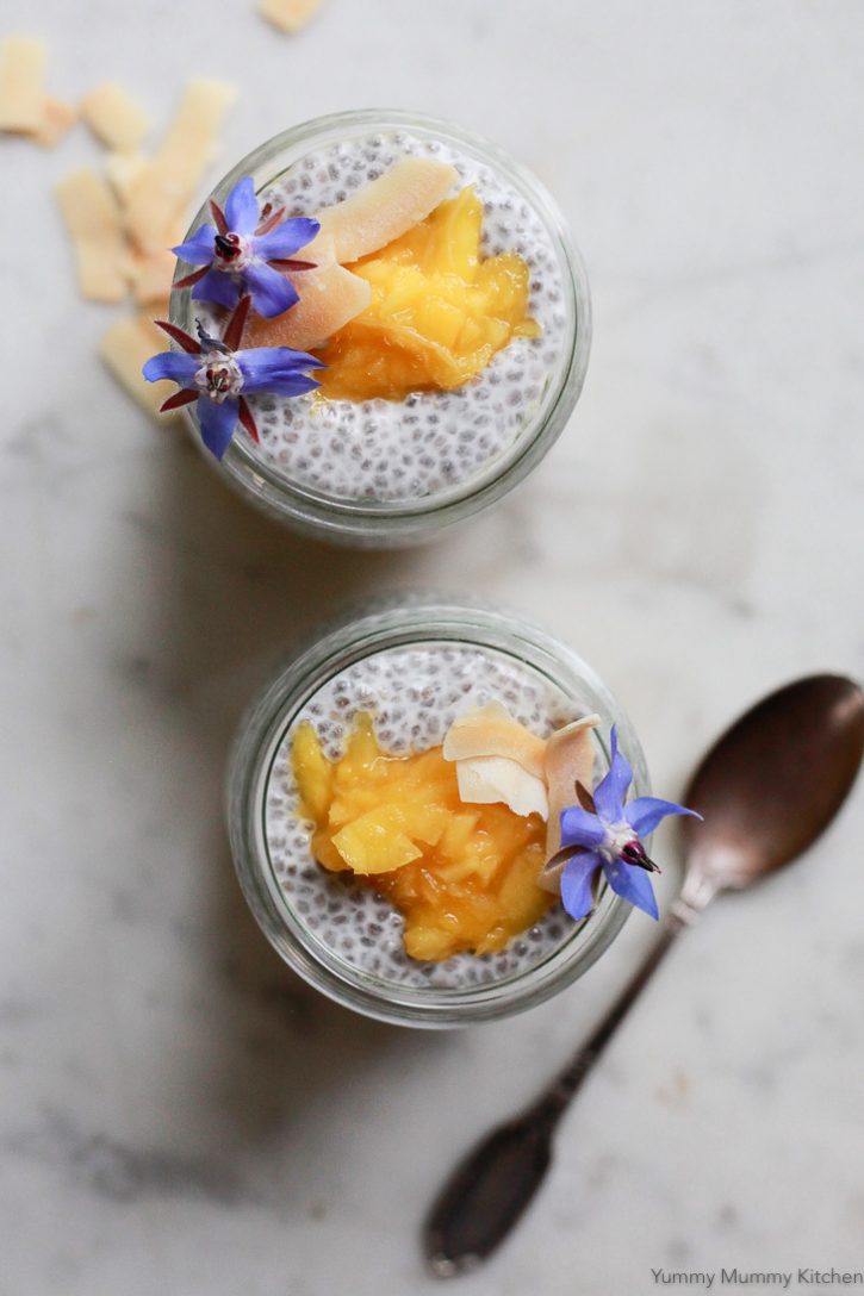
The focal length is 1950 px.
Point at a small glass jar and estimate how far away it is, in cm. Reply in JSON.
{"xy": [536, 391], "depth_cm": 33.7}
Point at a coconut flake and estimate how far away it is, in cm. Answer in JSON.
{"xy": [495, 739], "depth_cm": 32.2}
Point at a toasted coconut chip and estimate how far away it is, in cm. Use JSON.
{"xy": [178, 163], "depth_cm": 37.8}
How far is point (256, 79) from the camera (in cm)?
37.9
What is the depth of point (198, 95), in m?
0.378
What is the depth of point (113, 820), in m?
0.383
